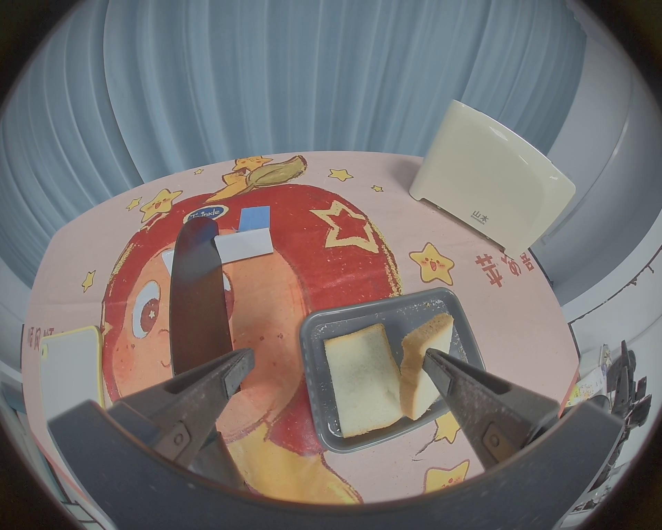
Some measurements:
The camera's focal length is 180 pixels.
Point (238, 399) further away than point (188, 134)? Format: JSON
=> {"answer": false}
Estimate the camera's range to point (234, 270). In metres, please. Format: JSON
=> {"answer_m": 0.169}
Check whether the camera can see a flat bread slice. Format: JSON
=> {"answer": true}
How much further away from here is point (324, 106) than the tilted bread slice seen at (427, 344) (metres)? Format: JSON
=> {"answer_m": 0.526}
